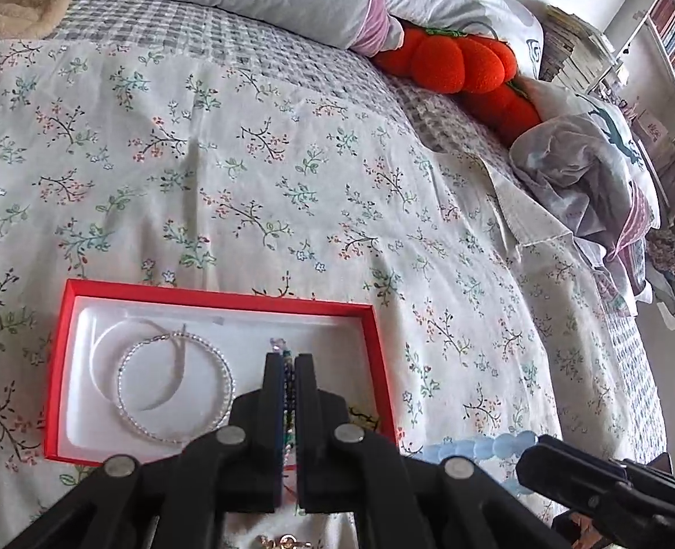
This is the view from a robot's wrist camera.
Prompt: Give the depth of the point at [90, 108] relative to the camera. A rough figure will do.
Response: Somewhere near 10 in.

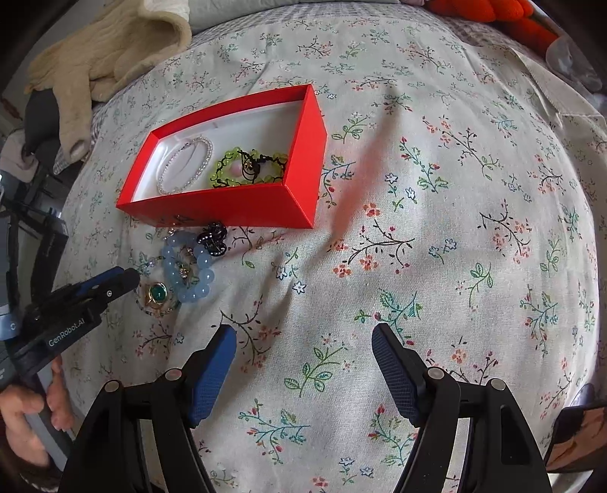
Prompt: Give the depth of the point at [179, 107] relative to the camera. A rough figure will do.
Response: Somewhere near 11 in.

